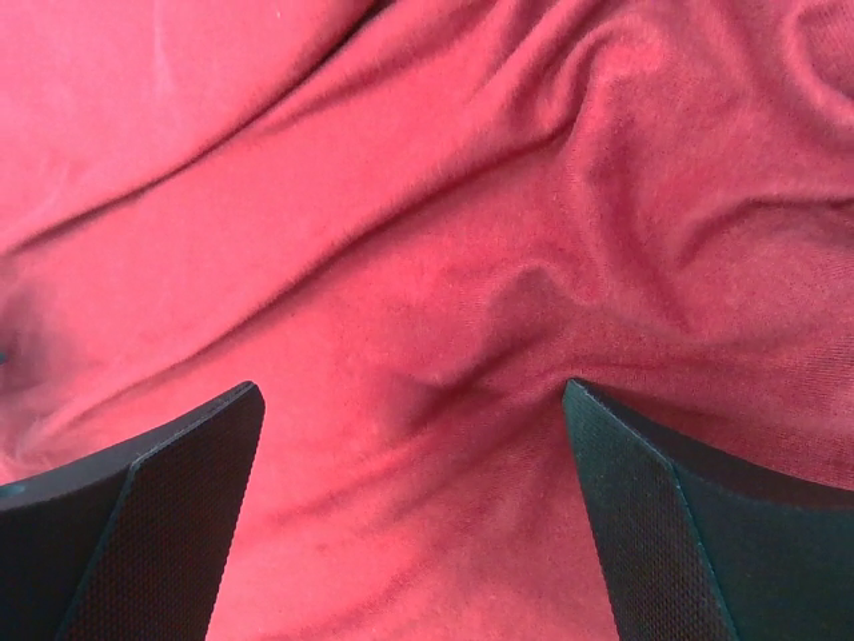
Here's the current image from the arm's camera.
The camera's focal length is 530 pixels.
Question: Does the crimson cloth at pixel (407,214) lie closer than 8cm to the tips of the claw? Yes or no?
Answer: Yes.

